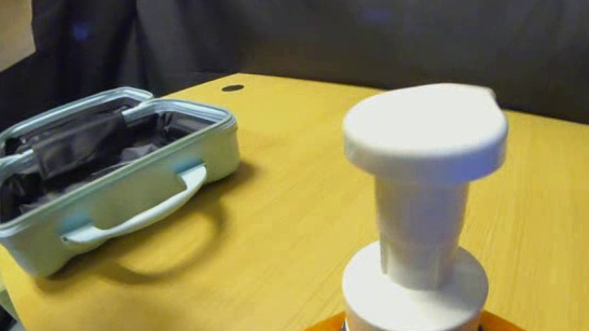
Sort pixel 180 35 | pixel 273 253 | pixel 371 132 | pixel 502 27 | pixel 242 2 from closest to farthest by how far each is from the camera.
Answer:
pixel 371 132, pixel 273 253, pixel 502 27, pixel 242 2, pixel 180 35

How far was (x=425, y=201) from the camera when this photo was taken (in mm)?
68

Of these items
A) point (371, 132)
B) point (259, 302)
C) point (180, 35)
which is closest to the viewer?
point (371, 132)

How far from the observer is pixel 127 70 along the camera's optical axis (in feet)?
3.524

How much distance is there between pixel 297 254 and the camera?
294 millimetres

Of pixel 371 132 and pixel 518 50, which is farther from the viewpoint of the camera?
pixel 518 50

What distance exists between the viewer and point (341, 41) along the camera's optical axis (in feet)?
2.389

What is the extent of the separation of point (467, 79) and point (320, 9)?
37.8 cm

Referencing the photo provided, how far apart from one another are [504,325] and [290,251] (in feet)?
0.704

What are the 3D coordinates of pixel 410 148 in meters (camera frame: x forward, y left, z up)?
(0.062, -0.022, 0.004)

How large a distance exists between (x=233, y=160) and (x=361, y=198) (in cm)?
16.3

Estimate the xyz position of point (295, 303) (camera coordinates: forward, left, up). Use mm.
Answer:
(245, 6, -118)

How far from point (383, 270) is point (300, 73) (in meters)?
0.797

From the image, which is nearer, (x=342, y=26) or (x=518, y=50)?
(x=518, y=50)

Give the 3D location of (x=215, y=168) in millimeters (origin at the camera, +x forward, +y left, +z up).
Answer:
(396, 94, -4)

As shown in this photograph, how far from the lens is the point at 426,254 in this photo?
0.077 metres

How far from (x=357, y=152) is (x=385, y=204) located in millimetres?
16

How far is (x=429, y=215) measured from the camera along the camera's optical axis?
0.229ft

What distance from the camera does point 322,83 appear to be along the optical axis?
31.54 inches

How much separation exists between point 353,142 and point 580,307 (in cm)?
26.5

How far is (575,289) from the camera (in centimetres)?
19.4

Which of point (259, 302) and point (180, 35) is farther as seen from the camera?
point (180, 35)

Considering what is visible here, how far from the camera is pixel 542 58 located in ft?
1.629
